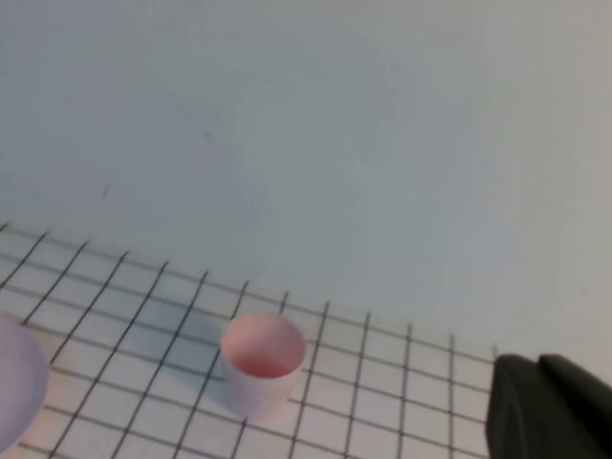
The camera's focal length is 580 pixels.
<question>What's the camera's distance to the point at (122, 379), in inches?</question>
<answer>20.5 inches.</answer>
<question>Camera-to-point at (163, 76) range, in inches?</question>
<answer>19.2 inches.</answer>
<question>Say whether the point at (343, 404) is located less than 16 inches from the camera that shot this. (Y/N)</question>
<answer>N.</answer>
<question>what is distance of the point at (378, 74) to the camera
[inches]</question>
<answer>17.6 inches.</answer>
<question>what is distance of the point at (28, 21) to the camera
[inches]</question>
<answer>18.9 inches.</answer>
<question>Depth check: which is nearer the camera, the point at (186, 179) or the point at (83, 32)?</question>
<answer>The point at (83, 32).</answer>
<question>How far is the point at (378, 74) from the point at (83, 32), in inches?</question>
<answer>9.5 inches.</answer>
